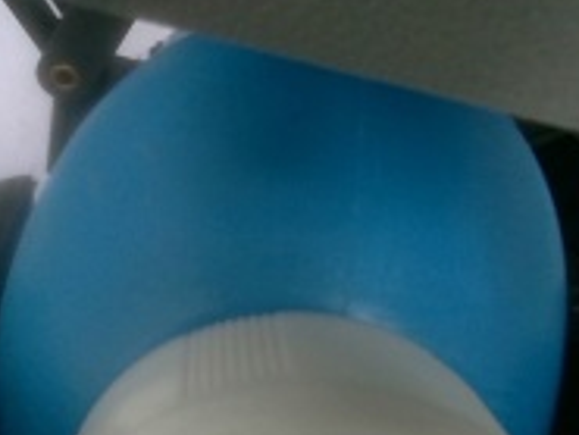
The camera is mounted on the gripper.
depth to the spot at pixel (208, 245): 67 mm
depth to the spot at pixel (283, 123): 70 mm
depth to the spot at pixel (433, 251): 72 mm
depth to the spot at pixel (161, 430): 50 mm
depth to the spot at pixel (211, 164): 69 mm
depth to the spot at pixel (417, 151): 74 mm
